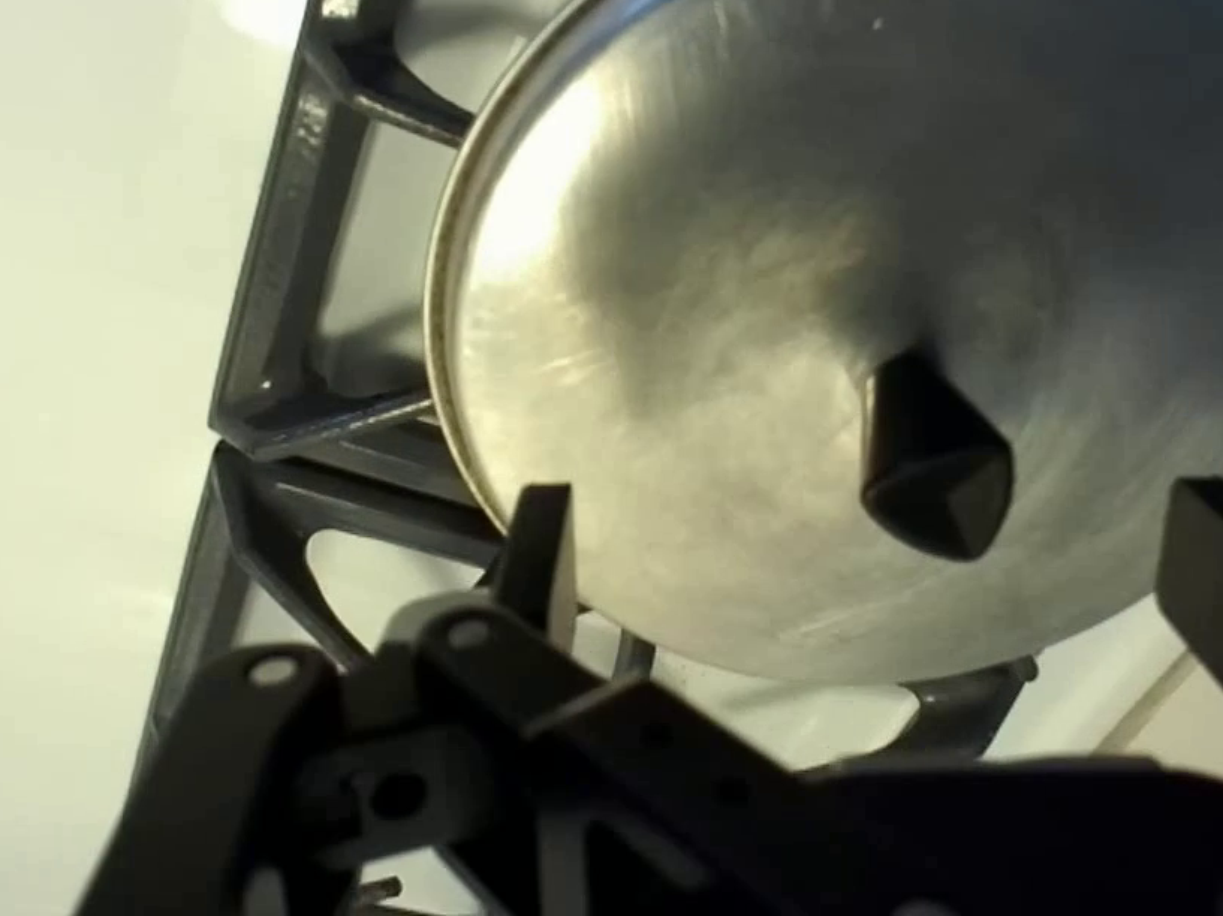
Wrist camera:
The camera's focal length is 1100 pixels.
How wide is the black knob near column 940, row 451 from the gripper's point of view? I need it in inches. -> It measures about 1.1 inches.
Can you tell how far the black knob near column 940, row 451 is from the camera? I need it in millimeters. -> Maybe 155 millimeters.
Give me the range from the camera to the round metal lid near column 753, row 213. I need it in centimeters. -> Close to 17.1 centimeters.
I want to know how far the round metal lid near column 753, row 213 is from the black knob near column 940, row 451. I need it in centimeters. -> Roughly 4.7 centimeters.
